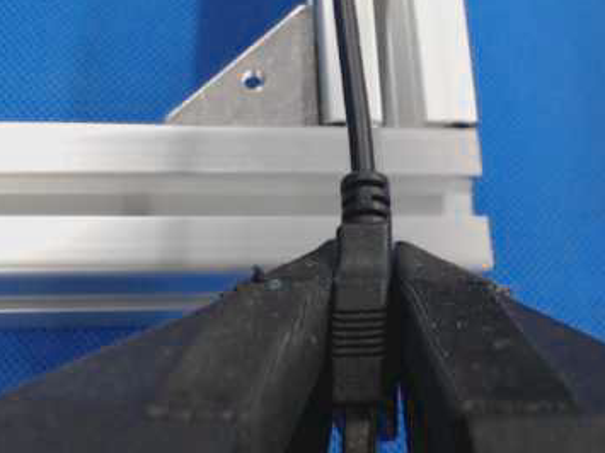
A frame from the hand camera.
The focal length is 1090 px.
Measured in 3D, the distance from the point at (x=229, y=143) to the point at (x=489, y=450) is 5.4 inches.
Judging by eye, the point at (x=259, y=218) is 7.8 inches from the camera.
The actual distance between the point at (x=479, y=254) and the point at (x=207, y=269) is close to 2.0 inches.
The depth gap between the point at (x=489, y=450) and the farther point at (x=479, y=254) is 5.1 inches.
